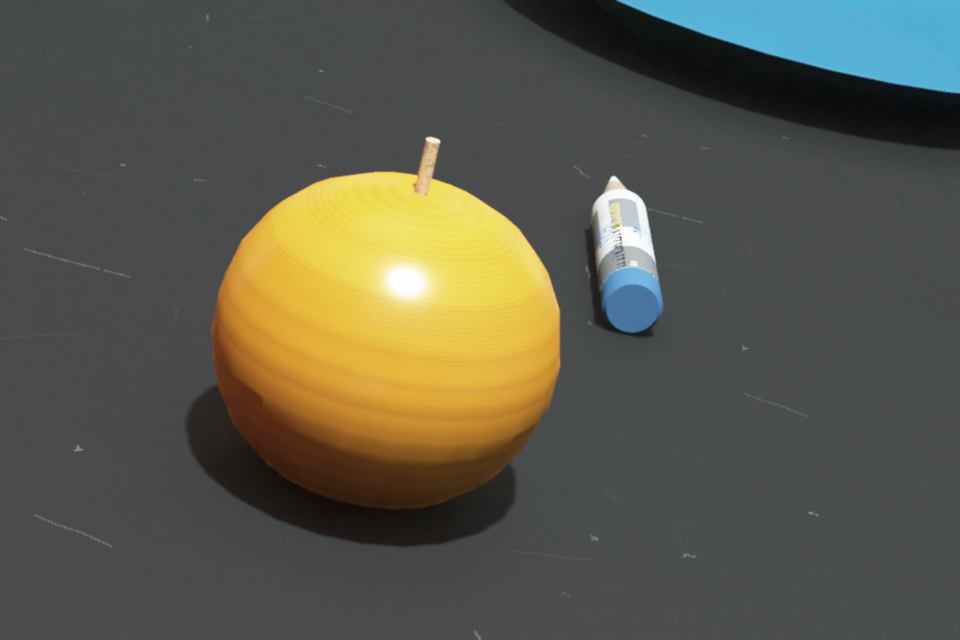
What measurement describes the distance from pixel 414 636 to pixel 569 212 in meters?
0.220

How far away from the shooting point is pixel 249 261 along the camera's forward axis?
1.236 feet

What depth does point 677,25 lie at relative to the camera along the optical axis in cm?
67.1

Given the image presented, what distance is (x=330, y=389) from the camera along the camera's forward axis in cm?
36.4

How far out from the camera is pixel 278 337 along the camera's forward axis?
1.202ft

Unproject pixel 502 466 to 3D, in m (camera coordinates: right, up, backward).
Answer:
(0.004, -0.026, -0.387)

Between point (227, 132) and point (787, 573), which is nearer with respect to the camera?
point (787, 573)

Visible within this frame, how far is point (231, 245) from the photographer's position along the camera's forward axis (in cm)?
49.1

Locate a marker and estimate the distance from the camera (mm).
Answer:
[625,261], 500 mm

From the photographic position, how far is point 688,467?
44.0 cm

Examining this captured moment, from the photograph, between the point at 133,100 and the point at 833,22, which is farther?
the point at 833,22

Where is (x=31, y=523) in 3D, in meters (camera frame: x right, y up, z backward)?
(-0.076, -0.034, -0.364)

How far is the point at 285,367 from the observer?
366mm

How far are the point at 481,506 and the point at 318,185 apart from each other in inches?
2.71

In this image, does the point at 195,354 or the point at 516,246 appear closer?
the point at 516,246

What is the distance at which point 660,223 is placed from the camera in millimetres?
569

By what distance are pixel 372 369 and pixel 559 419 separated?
3.67 inches
